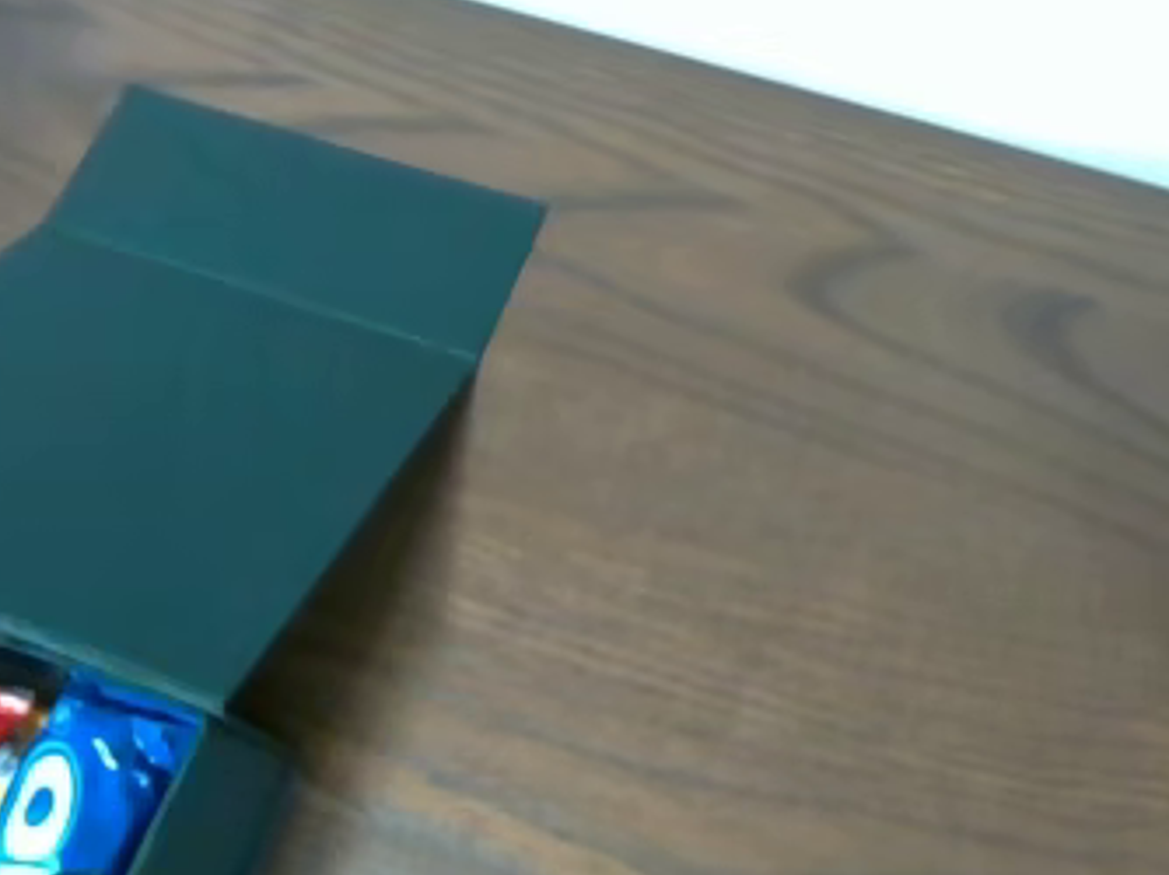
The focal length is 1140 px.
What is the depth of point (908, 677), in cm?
41.5
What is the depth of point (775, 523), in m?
0.435
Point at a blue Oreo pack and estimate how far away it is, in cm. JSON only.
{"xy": [106, 754], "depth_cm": 33.1}
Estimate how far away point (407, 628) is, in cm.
42.2
